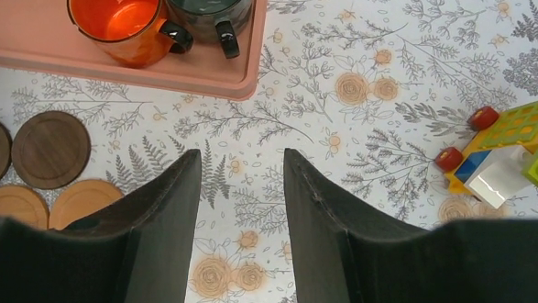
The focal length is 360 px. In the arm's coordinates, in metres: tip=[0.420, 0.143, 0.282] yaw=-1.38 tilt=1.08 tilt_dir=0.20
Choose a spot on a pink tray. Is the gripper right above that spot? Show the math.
Pink tray: pixel (13, 26)
Spot straight below the gripper: (248, 175)
Gap right in the image ≈ -0.281 m
Gap up in the image ≈ 0.172 m
Image right, in the arm's axes = (cos(yaw), sin(yaw)) = (cos(-1.38), sin(-1.38)) = (0.190, -0.982)
Image up, in the arm's axes = (-sin(yaw), cos(yaw)) = (0.982, 0.190)
Move = gap right · image right + gap up · image up = -0.281 · (0.190, -0.982) + 0.172 · (0.982, 0.190) = (0.116, 0.309) m
Goal = tip + move = (0.420, 0.143) + (0.116, 0.309) = (0.536, 0.452) m
Distance to move = √(0.116² + 0.309²) = 0.330 m
Lined up (within 0.02 m)? 0.330 ≥ 0.02, so no
